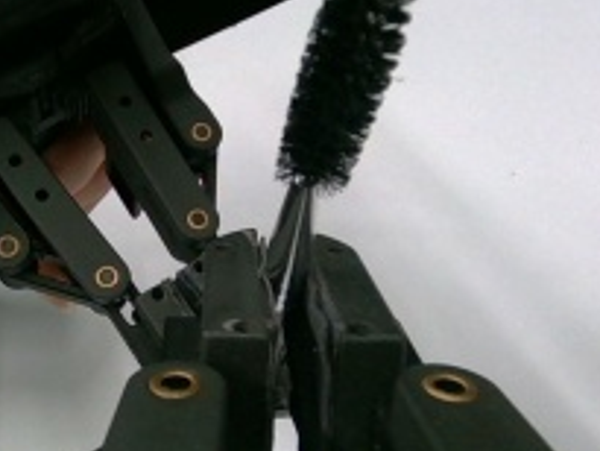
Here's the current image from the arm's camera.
What distance is there between pixel (335, 300) and pixel (463, 294)? Report lengths in metres. Answer in JSON.
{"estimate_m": 0.203}

Can you tell how far pixel (466, 39) is from the camera? Report lengths in metres. Answer in JSON.
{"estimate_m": 0.414}

Camera distance of pixel (335, 300)? Report lengths in metres. Answer in JSON.
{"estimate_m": 0.081}

What's the distance to pixel (405, 426) from the camera position? Report lengths in metres. Answer in JSON.
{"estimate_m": 0.066}

